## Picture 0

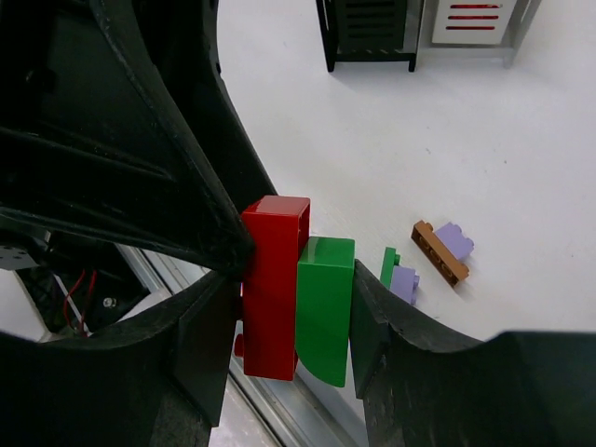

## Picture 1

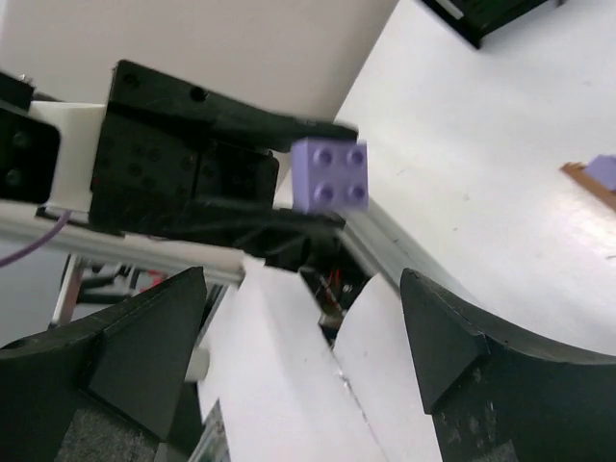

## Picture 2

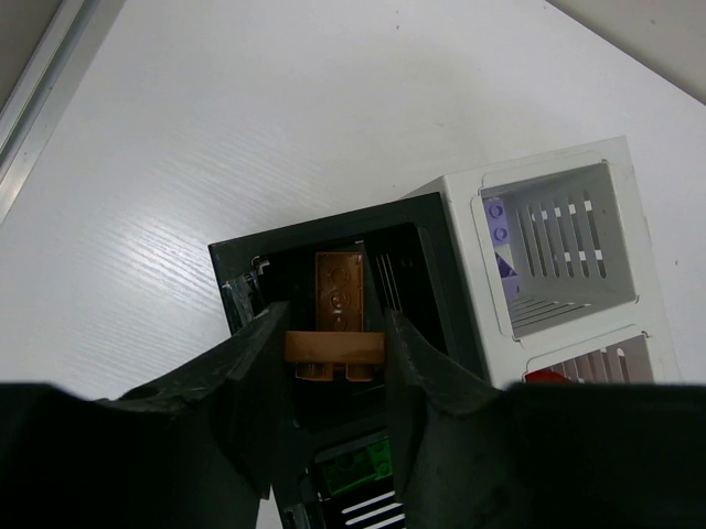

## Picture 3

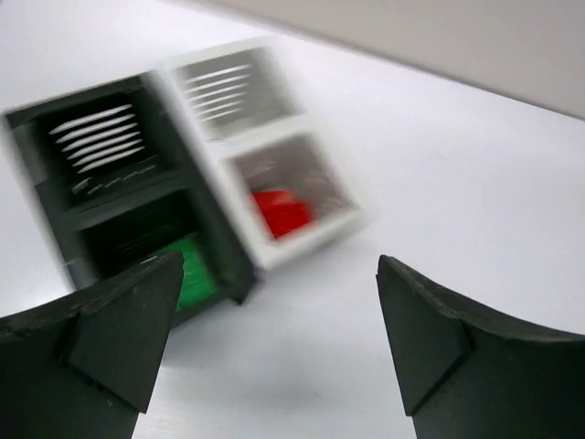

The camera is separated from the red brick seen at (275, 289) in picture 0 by 0.127 metres.
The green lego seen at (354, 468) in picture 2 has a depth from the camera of 0.274 metres.
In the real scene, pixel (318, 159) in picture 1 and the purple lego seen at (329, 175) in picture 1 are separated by 0.009 metres, point to point.
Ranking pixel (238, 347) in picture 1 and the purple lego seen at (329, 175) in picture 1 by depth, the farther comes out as pixel (238, 347) in picture 1.
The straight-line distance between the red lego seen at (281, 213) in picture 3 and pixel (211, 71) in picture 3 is 0.139 metres.
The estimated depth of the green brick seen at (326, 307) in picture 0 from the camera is 0.124 metres.
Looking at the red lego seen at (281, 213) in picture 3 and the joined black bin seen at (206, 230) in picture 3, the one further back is the red lego.
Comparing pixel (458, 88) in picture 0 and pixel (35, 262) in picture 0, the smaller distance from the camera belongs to pixel (35, 262) in picture 0.
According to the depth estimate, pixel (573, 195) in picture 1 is 0.354 metres from the camera.
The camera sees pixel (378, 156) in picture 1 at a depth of 0.618 metres.
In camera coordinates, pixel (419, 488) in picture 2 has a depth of 0.070 metres.
